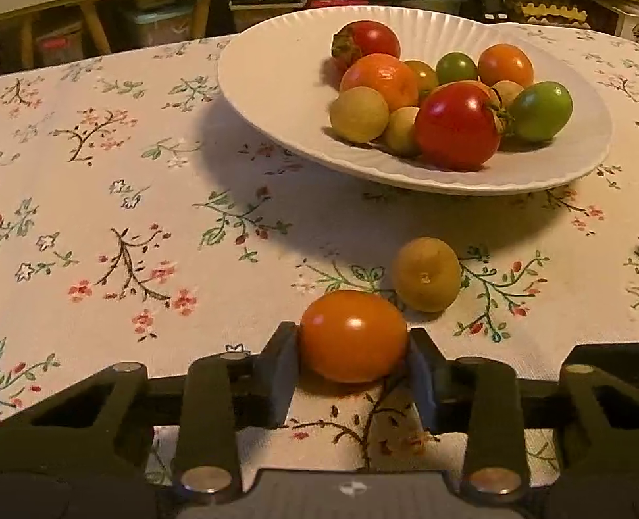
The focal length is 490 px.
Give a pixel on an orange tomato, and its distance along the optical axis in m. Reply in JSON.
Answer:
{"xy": [354, 335], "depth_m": 0.141}

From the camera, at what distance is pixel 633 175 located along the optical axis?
24.5 centimetres

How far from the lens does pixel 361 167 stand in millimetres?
169

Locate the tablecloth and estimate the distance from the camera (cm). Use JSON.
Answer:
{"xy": [38, 202], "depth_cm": 21.4}

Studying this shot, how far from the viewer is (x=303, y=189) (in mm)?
225

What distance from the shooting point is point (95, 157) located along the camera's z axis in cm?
24.1

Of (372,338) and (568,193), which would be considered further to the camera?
(568,193)

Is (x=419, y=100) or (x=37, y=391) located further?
(x=419, y=100)

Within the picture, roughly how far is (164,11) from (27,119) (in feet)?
2.991

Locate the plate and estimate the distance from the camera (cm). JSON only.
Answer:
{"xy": [275, 91], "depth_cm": 24.2}

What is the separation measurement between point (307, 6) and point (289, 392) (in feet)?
3.793

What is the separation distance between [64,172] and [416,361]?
0.666 ft

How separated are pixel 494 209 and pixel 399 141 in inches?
2.15

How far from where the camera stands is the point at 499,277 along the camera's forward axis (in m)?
0.189

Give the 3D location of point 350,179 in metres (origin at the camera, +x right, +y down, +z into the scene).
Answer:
(0.015, -0.038, 0.232)

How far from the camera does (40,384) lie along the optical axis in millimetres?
150

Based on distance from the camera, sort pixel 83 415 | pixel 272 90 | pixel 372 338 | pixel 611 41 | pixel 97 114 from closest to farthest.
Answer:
1. pixel 83 415
2. pixel 372 338
3. pixel 272 90
4. pixel 97 114
5. pixel 611 41

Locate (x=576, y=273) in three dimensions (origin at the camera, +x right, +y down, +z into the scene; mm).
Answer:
(110, 8, 190)

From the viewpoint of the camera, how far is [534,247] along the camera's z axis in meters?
0.201

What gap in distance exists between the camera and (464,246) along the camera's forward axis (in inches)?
7.91

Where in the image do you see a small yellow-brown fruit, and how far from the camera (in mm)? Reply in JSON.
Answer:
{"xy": [426, 275], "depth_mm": 171}
